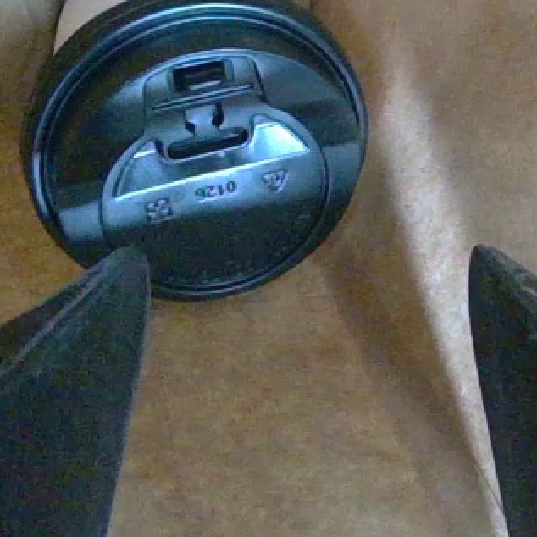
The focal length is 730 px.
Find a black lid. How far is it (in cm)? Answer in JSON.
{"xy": [195, 124], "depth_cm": 17.9}
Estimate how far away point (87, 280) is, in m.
0.12
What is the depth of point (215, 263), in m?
0.20
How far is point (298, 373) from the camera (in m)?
0.20
